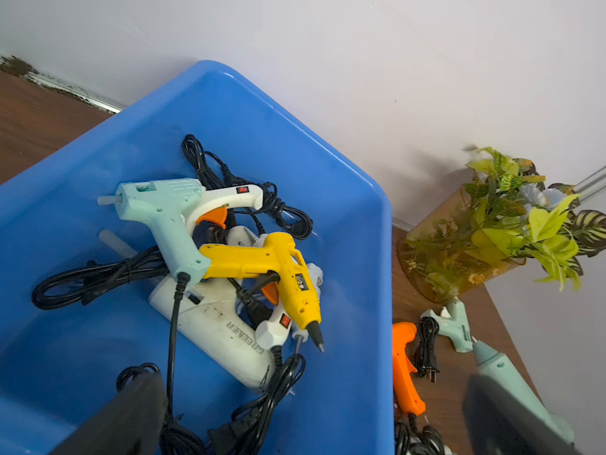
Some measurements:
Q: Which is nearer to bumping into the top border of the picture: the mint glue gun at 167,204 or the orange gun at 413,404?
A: the mint glue gun
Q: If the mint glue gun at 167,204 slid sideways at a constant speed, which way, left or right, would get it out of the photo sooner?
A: left
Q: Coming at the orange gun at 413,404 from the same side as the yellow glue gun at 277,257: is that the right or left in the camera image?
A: left
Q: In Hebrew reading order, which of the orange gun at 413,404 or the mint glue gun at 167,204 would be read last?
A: the mint glue gun
